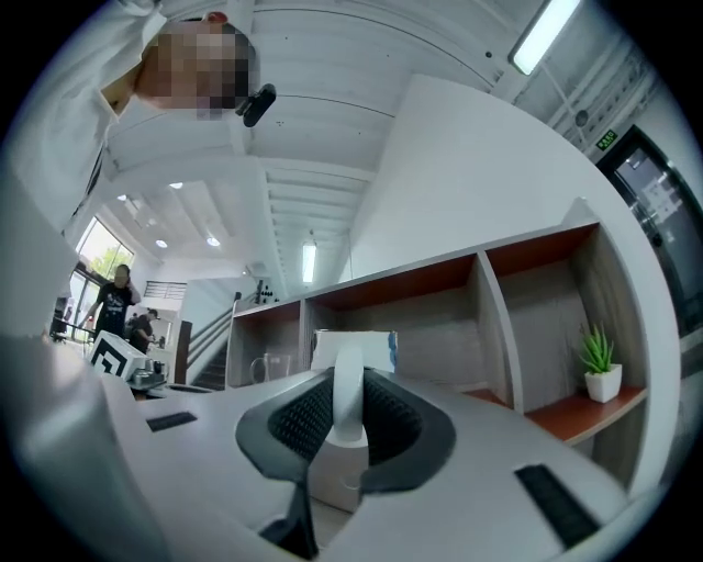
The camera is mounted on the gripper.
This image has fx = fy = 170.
depth order the handle at column 345, row 396 vs the spot at column 328, row 203 - farther ... the spot at column 328, row 203
distance between the spot at column 220, row 380 and the handle at column 345, row 396 ... 4.1 meters
farthest of the spot at column 355, row 253 and the spot at column 309, row 279 ... the spot at column 309, row 279
depth offset the spot at column 220, row 380 relative to the spot at column 454, row 215 ... 1.9 meters
range the spot at column 355, row 253 to the spot at column 498, row 293 ... 1.9 meters
less depth (the spot at column 498, row 293 vs the spot at column 349, row 131) ... the spot at column 498, row 293
